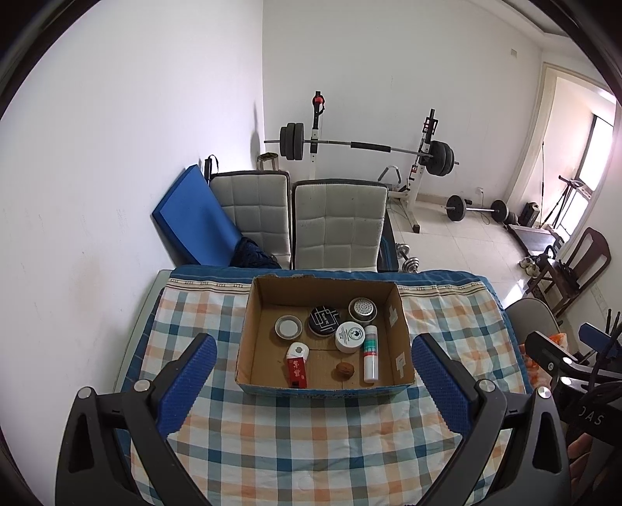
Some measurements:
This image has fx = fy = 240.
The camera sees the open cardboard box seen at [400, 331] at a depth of 18.6 inches.
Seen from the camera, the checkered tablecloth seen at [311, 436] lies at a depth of 14.9 inches.
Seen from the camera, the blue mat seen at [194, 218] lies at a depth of 31.2 inches.
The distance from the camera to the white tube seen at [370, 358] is 18.7 inches.
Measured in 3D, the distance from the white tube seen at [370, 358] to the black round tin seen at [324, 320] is 5.5 inches.
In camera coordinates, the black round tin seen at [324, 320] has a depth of 21.4 inches.
